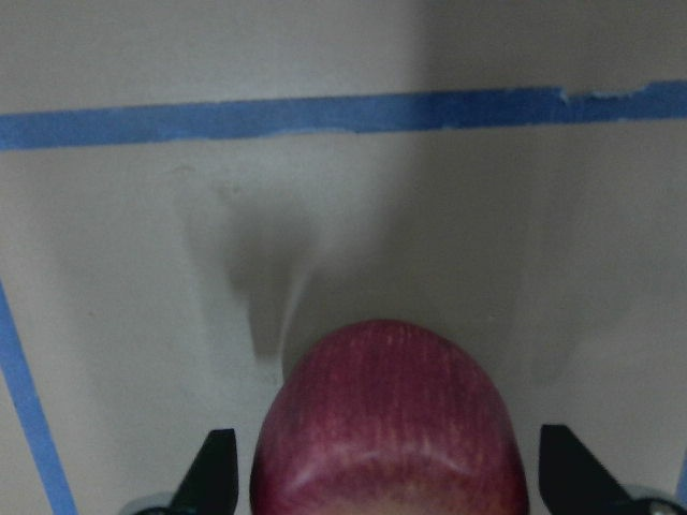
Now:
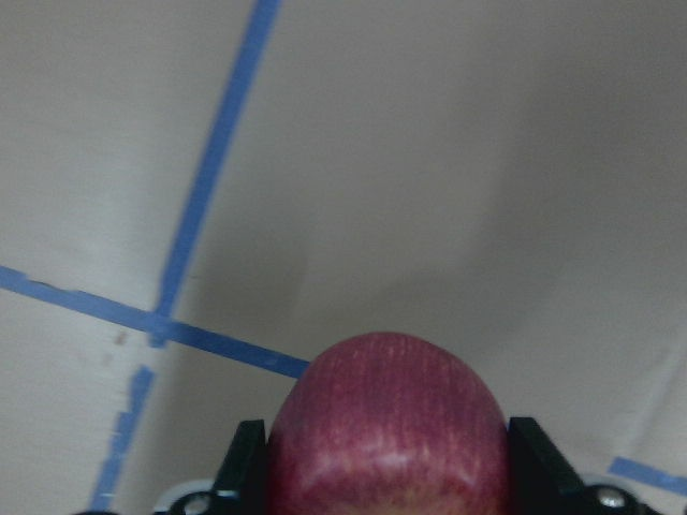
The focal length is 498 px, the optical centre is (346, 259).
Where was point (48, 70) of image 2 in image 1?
out of view
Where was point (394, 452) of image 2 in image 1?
moved
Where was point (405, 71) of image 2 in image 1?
out of view
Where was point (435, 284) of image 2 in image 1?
out of view
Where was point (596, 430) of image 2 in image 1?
out of view
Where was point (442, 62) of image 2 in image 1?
out of view
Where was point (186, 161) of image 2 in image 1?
out of view
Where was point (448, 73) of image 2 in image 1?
out of view
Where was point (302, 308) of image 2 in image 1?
out of view
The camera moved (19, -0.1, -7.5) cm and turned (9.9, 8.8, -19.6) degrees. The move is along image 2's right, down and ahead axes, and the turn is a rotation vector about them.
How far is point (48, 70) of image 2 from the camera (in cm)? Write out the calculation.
Match in image 1: out of view, so can't triangulate
Depth by eye ≈ 20.9 cm
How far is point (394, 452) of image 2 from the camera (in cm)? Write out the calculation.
Match in image 1: it moved, so can't triangulate
Depth by eye ≈ 13.0 cm
